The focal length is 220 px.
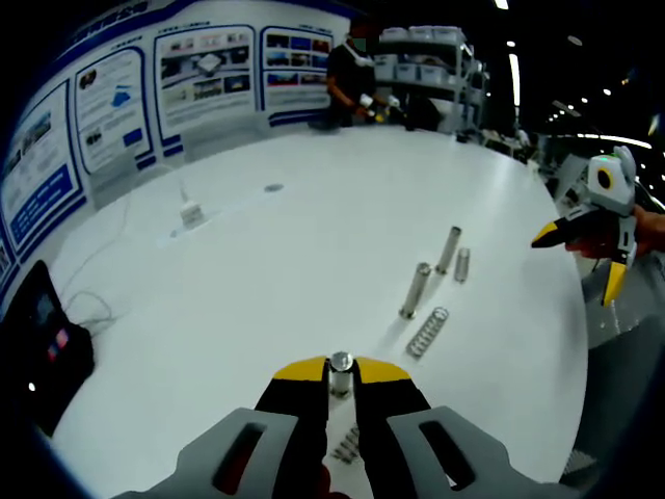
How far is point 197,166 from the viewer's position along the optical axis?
63.3cm

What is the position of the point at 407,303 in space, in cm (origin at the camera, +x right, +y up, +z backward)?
(6.2, -4.2, -18.1)

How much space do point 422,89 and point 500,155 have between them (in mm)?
1573

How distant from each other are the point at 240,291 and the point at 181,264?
0.371 ft

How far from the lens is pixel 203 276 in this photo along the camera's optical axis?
0.227 metres

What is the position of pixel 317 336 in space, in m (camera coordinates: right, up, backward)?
(-0.016, -0.068, -0.176)

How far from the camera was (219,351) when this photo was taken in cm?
15.8

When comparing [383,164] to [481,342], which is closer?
[481,342]

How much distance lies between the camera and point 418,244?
27.5cm

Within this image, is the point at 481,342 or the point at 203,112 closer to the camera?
the point at 481,342

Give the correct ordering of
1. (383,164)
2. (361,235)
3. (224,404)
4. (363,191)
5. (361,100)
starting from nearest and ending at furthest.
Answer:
(224,404), (361,235), (363,191), (383,164), (361,100)

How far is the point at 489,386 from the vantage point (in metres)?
0.127

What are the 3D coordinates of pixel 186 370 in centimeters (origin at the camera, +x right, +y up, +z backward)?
(-12.9, -10.0, -13.8)

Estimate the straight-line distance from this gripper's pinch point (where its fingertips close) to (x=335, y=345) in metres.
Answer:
0.057

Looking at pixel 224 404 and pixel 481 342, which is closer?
pixel 224 404

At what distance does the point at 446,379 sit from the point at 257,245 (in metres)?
0.256

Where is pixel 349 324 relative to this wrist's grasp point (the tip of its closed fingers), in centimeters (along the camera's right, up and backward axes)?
(0.8, -0.2, -7.0)

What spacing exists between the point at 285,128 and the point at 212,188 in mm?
2023

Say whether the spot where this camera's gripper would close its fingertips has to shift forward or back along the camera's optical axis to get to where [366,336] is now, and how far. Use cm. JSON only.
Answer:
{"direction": "forward", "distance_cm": 6.1}

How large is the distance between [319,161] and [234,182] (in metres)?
0.235

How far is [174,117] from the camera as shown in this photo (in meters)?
1.181

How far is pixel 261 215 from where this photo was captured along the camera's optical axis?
0.329m

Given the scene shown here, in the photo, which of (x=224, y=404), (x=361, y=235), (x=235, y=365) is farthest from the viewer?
(x=361, y=235)

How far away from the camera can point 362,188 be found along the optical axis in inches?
16.20

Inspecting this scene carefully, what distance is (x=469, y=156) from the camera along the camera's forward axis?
2.597 feet

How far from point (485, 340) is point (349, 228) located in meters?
0.220

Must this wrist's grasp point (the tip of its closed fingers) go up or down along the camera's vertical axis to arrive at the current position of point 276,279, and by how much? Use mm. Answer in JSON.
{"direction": "up", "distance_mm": 33}
